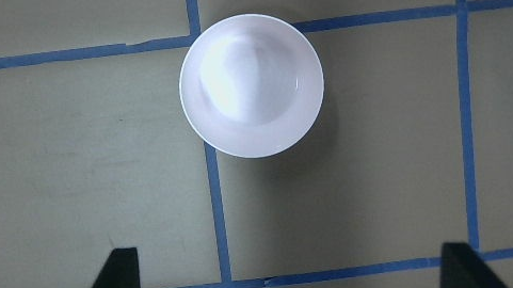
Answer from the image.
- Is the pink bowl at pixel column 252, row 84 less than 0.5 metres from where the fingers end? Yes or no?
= yes
